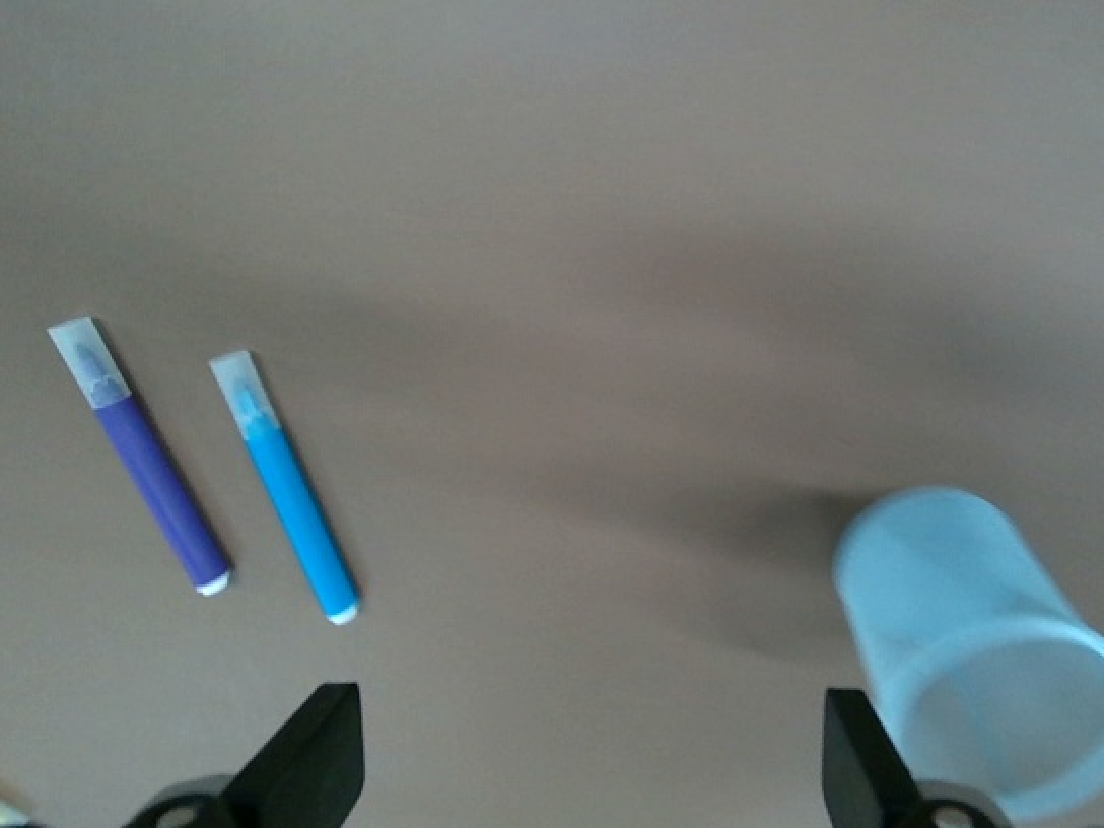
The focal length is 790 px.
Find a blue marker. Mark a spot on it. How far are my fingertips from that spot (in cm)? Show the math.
Where the fingertips would meet: at (602, 707), depth ≈ 16.4 cm
Blue marker: at (236, 376), depth ≈ 32.4 cm
Forward = object depth - fingertip depth = 32.4 - 16.4 = 16.0 cm
Right of the fingertips ≈ -16.2 cm
Down from the fingertips ≈ -7.8 cm
Straight-line distance = √(forward² + right² + down²) = √(16.0² + (-16.2)² + (-7.8)²) = 24.1 cm
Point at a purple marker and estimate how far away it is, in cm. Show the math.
Pixel: (78, 341)
Opposite edges: (67, 321), (221, 590)
Size in the image = √((221 - 67)² + (590 - 321)²) = 310 px
Physical size ≈ 13.3 cm
Distance = focal length · physical size / size in the image = 790 · 13.3 / 310 = 33.9 cm
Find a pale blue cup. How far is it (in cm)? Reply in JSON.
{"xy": [1003, 697], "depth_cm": 32.7}
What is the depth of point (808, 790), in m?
0.42
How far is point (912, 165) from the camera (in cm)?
28.7
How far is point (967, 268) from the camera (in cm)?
30.2
